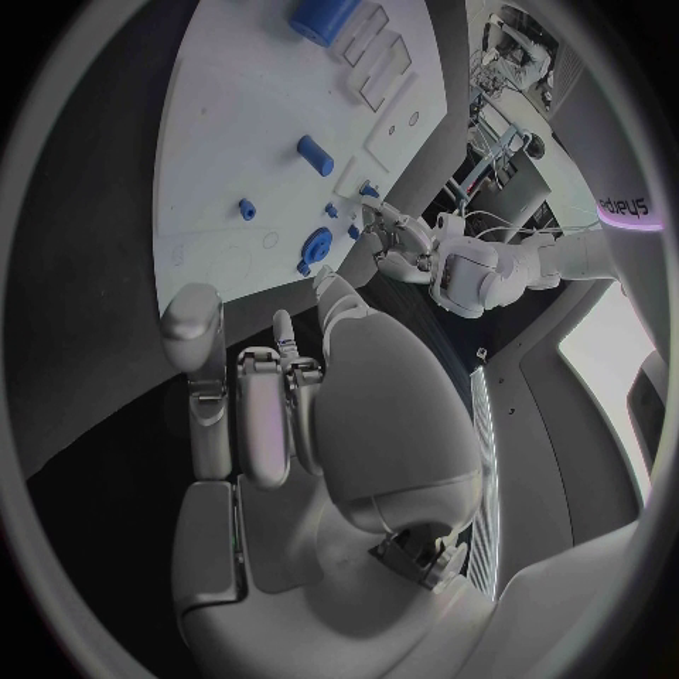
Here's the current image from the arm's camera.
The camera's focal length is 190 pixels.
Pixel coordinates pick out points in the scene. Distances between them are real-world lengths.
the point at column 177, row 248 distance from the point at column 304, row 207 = 0.16 meters
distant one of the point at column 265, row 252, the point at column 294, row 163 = the point at column 265, row 252
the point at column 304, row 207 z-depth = 0.23 meters
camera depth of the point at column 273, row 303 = 0.36 meters
